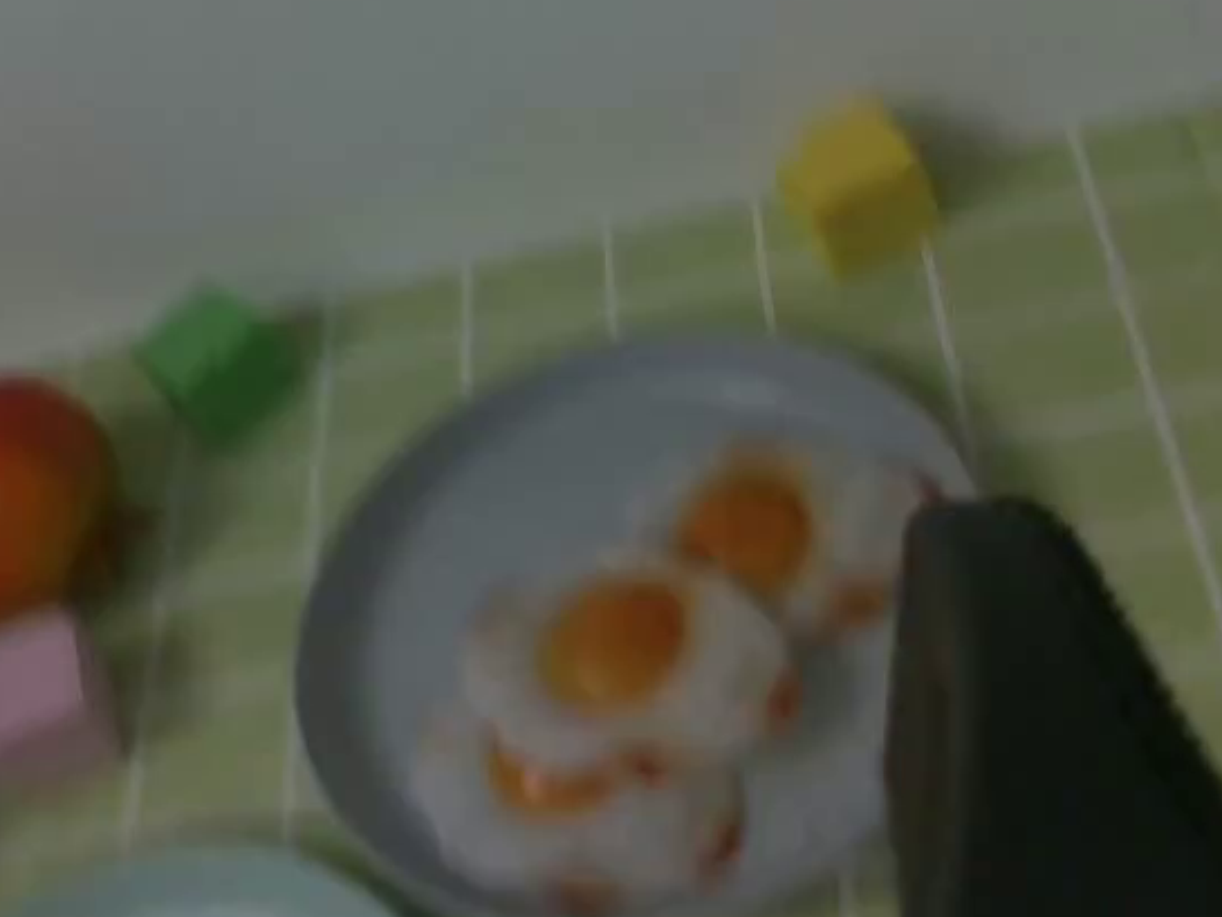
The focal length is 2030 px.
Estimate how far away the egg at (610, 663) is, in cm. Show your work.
Physical span ≈ 7.5 cm
Opposite edges: (465, 663), (792, 663)
Span in the image = 792 − 465 = 327 px
Distance from the camera = focal length × physical span ÷ span in the image = 2030 × 7.5 ÷ 327 = 46.6 cm
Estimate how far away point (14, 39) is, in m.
0.54
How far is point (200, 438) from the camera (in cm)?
56.0
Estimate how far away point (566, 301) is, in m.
0.55
